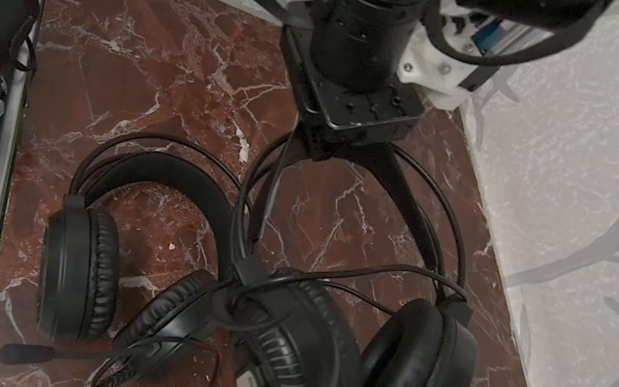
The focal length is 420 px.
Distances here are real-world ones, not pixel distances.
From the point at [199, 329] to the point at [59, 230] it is 123 mm.
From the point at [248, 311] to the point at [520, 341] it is 636 mm.
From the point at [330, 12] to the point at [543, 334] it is 656 mm.
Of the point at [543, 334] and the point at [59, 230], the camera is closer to the point at [59, 230].
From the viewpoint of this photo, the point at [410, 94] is 278 mm away.
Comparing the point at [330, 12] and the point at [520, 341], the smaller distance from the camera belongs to the point at [330, 12].
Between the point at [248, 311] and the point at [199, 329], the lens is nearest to the point at [248, 311].
